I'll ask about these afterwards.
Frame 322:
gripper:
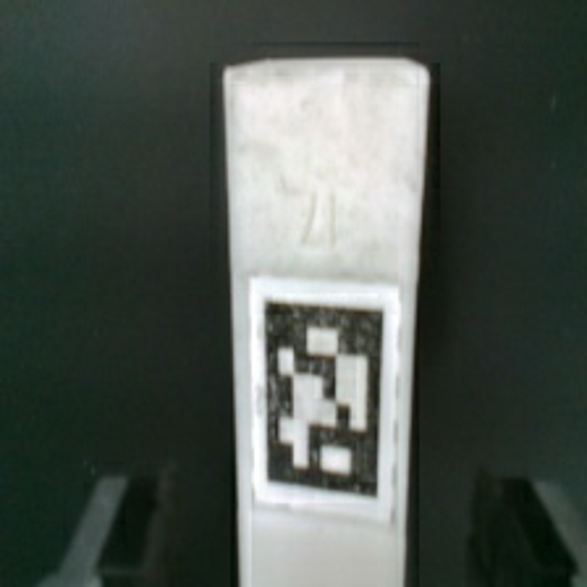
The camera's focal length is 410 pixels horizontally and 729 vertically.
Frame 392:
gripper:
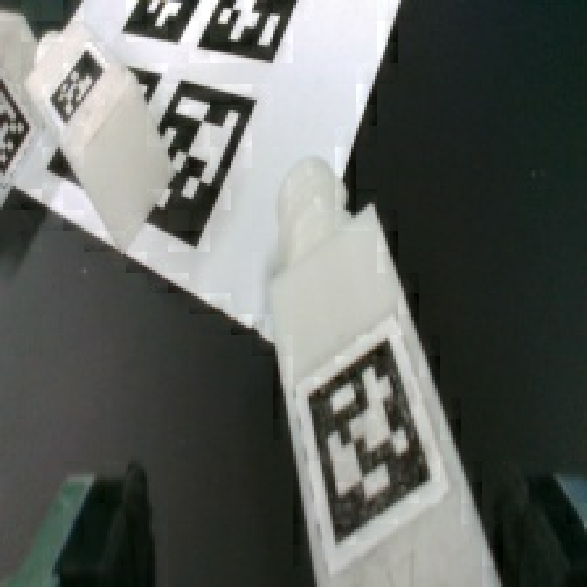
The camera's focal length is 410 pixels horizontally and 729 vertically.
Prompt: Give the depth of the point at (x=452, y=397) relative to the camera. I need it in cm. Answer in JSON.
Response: {"estimate_cm": 11.5}

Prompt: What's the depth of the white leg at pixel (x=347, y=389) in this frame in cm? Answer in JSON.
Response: {"estimate_cm": 9.1}

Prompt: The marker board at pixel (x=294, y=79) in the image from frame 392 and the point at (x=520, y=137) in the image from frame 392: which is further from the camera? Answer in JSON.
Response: {"estimate": "marker board at pixel (x=294, y=79) in the image from frame 392"}

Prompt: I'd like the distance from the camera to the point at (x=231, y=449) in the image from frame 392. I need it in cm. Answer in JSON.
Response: {"estimate_cm": 13.0}

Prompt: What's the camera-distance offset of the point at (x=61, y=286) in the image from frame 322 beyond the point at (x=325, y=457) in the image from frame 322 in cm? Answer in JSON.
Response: {"estimate_cm": 3.6}

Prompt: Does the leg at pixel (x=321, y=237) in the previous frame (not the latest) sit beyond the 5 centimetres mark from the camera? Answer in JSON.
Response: {"estimate": true}

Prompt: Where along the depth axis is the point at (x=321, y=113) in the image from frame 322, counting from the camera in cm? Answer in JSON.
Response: {"estimate_cm": 6.2}

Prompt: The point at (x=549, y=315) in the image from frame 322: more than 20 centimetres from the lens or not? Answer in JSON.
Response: {"estimate": false}

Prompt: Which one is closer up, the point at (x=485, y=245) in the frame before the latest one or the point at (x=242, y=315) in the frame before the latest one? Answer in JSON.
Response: {"estimate": "point at (x=242, y=315) in the frame before the latest one"}

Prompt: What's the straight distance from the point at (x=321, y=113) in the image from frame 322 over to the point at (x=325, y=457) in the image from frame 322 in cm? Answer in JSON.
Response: {"estimate_cm": 3.4}

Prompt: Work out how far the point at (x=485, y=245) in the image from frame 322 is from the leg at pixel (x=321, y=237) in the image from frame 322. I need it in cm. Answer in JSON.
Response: {"estimate_cm": 4.6}

